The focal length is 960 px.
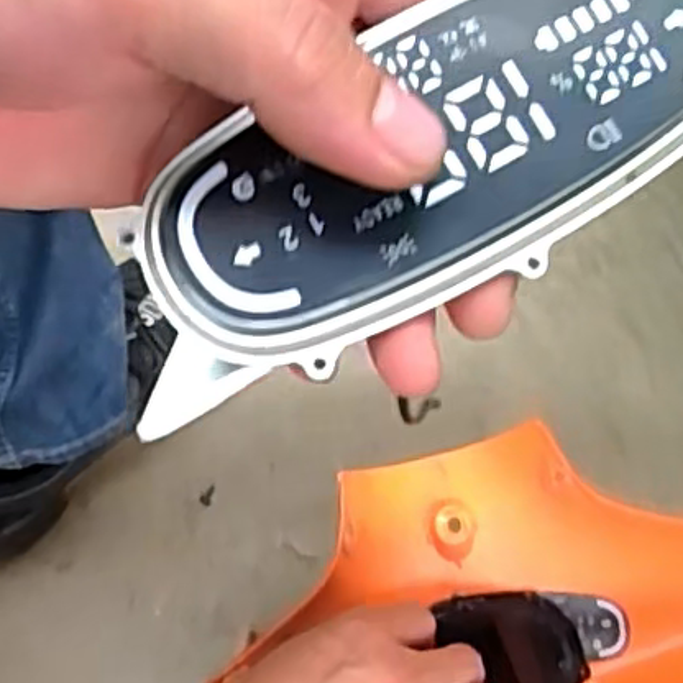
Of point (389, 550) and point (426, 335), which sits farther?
point (389, 550)

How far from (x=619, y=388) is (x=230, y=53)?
21.87 inches

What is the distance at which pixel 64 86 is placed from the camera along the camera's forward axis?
0.154 meters

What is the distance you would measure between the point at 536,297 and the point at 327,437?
6.66 inches

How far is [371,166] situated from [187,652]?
508 millimetres

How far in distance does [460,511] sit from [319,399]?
151mm

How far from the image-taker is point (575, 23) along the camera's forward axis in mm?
180

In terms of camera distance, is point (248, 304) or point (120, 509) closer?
point (248, 304)

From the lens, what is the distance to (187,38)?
14.3cm

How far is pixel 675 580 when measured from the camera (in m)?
0.521

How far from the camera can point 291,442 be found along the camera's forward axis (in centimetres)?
64.1

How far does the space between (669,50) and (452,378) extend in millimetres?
481

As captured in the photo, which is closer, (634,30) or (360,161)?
(360,161)

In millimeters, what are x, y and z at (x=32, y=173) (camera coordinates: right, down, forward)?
(-63, -35, 194)

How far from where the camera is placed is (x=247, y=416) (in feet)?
2.088

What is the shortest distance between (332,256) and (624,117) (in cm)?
6.1

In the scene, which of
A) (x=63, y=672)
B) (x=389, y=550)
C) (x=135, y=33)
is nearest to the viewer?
(x=135, y=33)

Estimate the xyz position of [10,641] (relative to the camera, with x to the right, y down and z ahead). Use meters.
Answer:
(-0.205, 0.185, 0.601)

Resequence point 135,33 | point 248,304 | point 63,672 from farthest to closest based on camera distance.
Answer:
point 63,672 → point 248,304 → point 135,33

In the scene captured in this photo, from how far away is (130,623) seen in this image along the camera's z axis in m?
0.610

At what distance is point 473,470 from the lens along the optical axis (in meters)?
0.519

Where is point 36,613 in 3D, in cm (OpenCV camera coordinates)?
(-19.1, 17.0, 60.7)

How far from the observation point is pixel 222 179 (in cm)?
17.6
